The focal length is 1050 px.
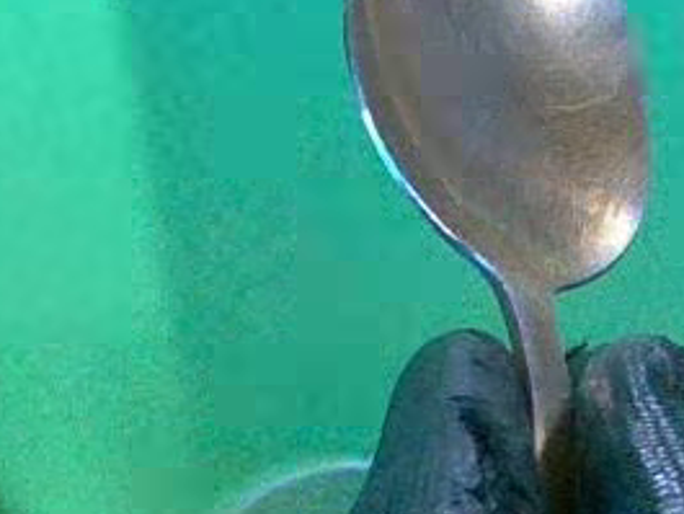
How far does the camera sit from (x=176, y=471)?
17.49 inches

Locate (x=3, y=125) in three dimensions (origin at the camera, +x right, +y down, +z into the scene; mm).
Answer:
(-129, -51, 424)

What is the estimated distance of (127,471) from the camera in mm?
456

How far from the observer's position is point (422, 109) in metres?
0.11

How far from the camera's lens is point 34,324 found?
45.1 centimetres

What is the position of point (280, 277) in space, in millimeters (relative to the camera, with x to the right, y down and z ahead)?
(-22, 8, 391)

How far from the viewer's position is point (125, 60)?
0.39 metres

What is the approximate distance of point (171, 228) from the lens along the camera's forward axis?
15.96 inches

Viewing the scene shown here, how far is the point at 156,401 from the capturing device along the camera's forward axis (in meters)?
0.44

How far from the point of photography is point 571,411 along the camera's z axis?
91mm

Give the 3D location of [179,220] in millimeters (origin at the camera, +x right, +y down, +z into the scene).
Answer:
(-60, -13, 403)

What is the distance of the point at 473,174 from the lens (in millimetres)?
113
